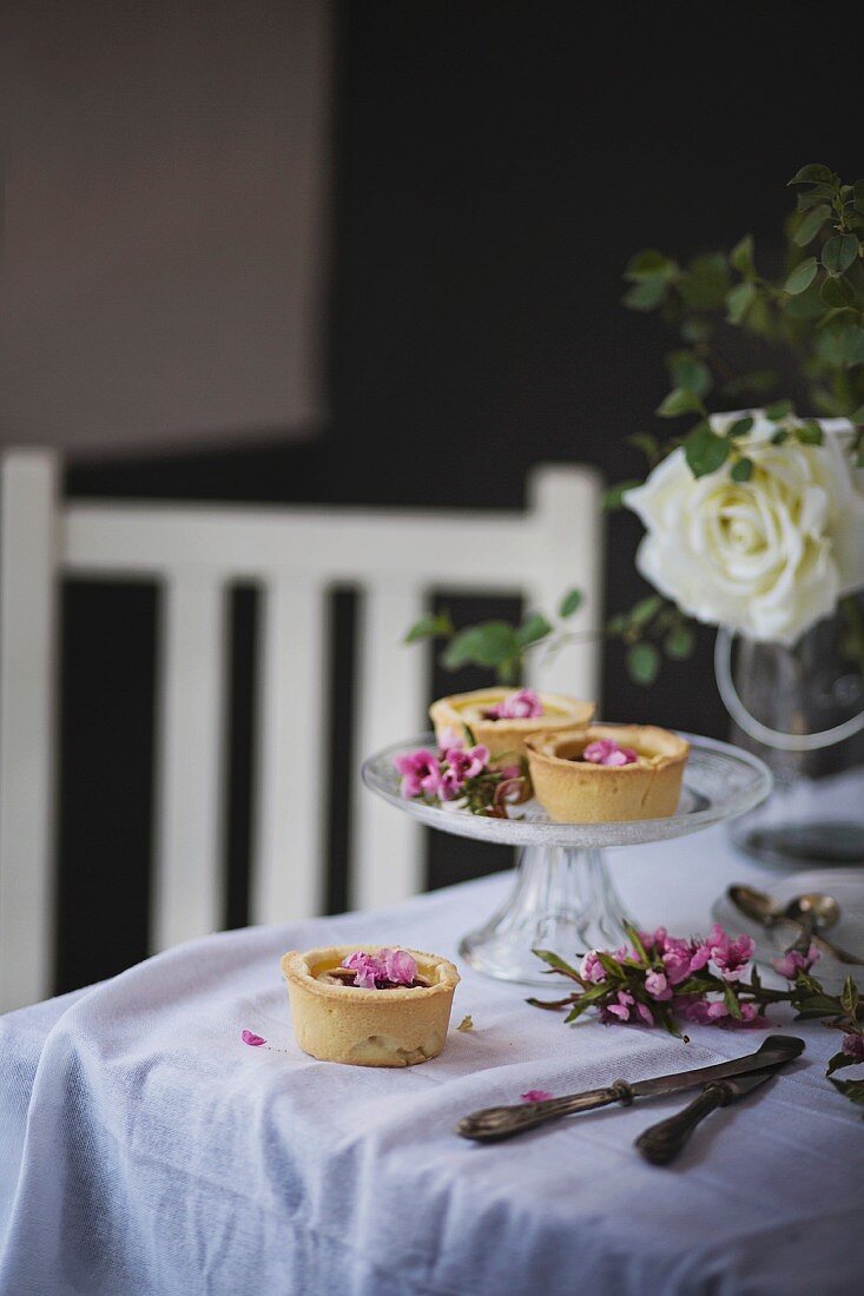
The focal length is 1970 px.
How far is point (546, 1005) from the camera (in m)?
0.931
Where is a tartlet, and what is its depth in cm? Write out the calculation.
Location: (368, 1010)
Edges: (288, 998), (449, 1020)
Size in pixels = sqrt((449 - 288)^2 + (1020 - 998)^2) = 162 px
Actual size: about 7.1 cm
Distance from the camera = focal length * actual size / size in pixels = 1970 * 7.1 / 162 = 86.3 cm
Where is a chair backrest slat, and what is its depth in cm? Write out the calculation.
Location: (190, 761)
Edges: (182, 940), (195, 572)
Size in pixels = sqrt((195 - 182)^2 + (940 - 572)^2) = 368 px
Actual size: about 29.9 cm
Distance from the camera = focal length * actual size / size in pixels = 1970 * 29.9 / 368 = 160.1 cm
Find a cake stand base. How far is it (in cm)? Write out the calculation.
Location: (549, 916)
Edges: (474, 967), (607, 873)
Size in pixels = sqrt((607 - 474)^2 + (967 - 873)^2) = 163 px
Actual size: about 8.3 cm
Distance from the camera = focal length * actual size / size in pixels = 1970 * 8.3 / 163 = 100.3 cm
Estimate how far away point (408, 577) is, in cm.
155.8
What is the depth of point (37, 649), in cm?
158.3
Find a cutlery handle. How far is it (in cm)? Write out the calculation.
Location: (538, 1112)
Edges: (455, 1131), (631, 1090)
Size in pixels = sqrt((631 - 455)^2 + (1131 - 1090)^2) = 181 px
Actual size: about 7.4 cm
Distance from the camera = focal length * actual size / size in pixels = 1970 * 7.4 / 181 = 80.5 cm
